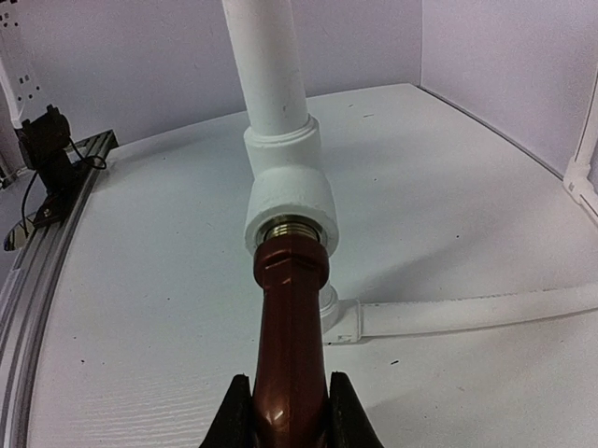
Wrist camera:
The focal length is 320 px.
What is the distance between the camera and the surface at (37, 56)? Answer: 46.5cm
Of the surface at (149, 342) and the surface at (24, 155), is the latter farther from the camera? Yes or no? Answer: yes
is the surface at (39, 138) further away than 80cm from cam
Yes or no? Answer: no
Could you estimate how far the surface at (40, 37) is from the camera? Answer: 44.3cm
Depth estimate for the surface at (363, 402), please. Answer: 20.1cm
